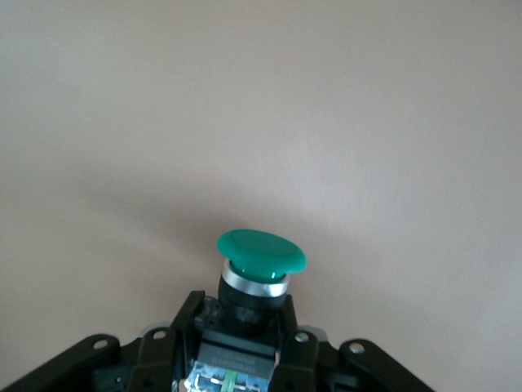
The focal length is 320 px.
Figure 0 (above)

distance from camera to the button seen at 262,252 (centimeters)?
roughly 13.9 centimeters

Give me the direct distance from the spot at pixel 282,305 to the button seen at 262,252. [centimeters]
roughly 2.5 centimeters

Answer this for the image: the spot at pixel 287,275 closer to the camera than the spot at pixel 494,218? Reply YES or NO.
YES

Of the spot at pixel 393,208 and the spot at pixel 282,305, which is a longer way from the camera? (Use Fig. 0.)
the spot at pixel 393,208

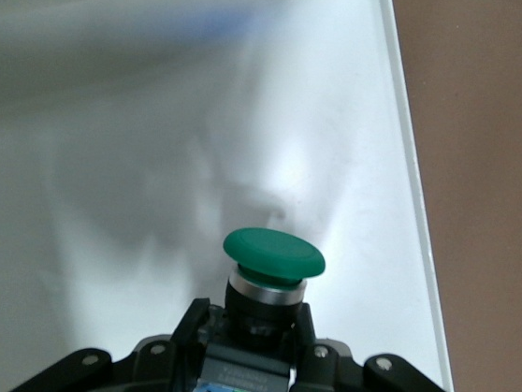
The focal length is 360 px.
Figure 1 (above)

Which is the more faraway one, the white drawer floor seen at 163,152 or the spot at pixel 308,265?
the white drawer floor seen at 163,152

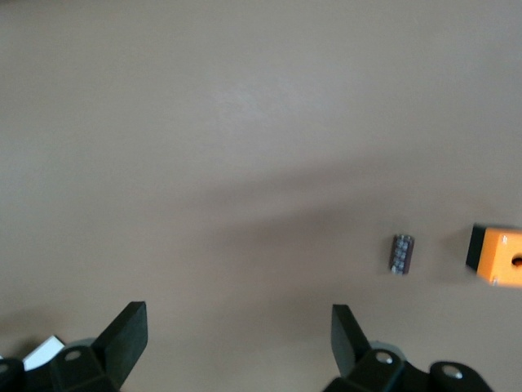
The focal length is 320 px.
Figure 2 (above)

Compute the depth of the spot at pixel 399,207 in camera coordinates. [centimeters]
roughly 53.0 centimeters

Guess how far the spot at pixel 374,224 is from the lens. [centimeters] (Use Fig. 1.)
roughly 24.6 centimeters

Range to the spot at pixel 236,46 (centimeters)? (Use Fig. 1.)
roughly 21.9 centimeters

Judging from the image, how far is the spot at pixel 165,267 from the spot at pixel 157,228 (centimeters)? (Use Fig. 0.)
roughly 3.4 centimeters

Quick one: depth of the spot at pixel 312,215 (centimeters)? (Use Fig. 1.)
roughly 23.9 centimeters

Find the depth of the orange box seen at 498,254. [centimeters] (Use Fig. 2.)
roughly 47.8 centimeters

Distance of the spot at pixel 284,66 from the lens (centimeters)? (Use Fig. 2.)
roughly 49.3 centimeters

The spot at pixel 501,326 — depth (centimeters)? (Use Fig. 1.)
roughly 28.6 centimeters

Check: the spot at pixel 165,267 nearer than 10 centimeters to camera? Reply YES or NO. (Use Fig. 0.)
NO

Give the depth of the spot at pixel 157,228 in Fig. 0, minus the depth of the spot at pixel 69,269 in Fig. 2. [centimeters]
-29.4 centimeters

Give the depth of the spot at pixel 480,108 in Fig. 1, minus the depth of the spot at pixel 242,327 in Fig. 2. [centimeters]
-32.5 centimeters

